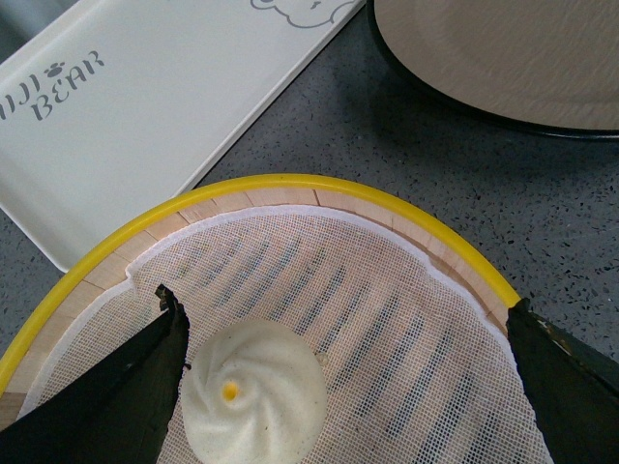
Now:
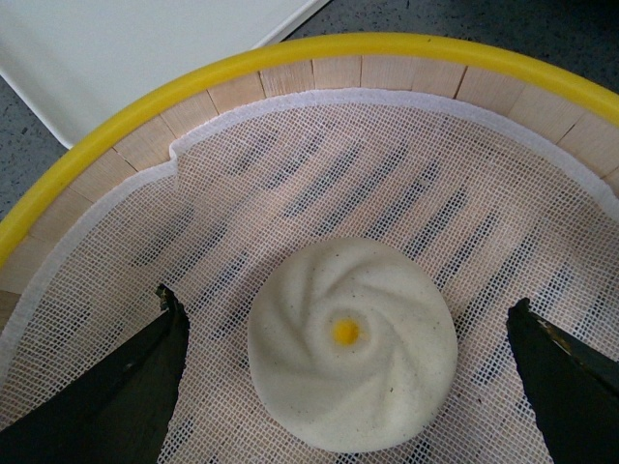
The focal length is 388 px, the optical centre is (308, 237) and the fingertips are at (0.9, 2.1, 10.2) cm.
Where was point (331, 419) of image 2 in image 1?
[229, 454]
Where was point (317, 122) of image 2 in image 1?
[232, 232]
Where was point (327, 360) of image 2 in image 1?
[219, 412]
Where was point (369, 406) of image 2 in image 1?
[250, 441]
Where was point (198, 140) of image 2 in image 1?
[147, 260]
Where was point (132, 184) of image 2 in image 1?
[101, 299]
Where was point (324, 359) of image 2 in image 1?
[218, 412]
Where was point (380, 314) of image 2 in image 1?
[253, 377]
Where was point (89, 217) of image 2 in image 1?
[72, 329]
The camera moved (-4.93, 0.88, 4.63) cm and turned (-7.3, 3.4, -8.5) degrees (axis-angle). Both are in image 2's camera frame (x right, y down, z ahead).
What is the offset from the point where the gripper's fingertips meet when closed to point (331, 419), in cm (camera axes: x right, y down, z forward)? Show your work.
Match in image 1: (229, 454)
Lens distortion: small
Without the rotation = (229, 454) rotated by (7.3, -3.4, 8.5) degrees = (184, 381)
Parallax in x = 184 - 331 = -147 px
Pixels from centre = 184 - 308 = -124 px
Depth = (focal length × move right - pixels from centre × move ahead) / parallax = (388 × (-4.93) - (-124) × 4.63) / (-147) = (-1912.84 - (-574.12)) / (-147) = -1338.72 / (-147) = 9.1 cm
Right of the camera = (x - centre x) × depth / focal length = (331 - 308) × 9.1 / 388 = 0.5 cm
Down from the camera = (y - centre y) × depth / focal length = (419 - 237) × 9.1 / 388 = 4.3 cm
Offset = (right, down, depth) - fingertips = (0.5, 4.3, 9.1) - (0.9, 2.1, 10.2) = (-0.4, 2.2, -1.1) cm
If I closed now, would that point be between the fingertips? maybe
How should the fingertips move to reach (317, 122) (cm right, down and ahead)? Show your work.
Match in image 1: (232, 232)
Lens distortion: small
Without the rotation = (232, 232) rotated by (7.3, -3.4, 8.5) degrees = (212, 169)
Parallax in x = 212 - 317 = -105 px
Pixels from centre = 212 - 308 = -96 px
Depth = (focal length × move right - pixels from centre × move ahead) / parallax = (388 × (-4.93) - (-96) × 4.63) / (-105) = (-1912.84 - (-444.48)) / (-105) = -1468.36 / (-105) = 14.0 cm
Right of the camera = (x - centre x) × depth / focal length = (317 - 308) × 14.0 / 388 = 0.3 cm
Down from the camera = (y - centre y) × depth / focal length = (122 - 237) × 14.0 / 388 = -4.1 cm
Offset = (right, down, depth) - fingertips = (0.3, -4.1, 14.0) - (0.9, 2.1, 10.2) = (-0.6, -6.2, 3.8) cm
If I closed now, would that point be between the fingertips? no
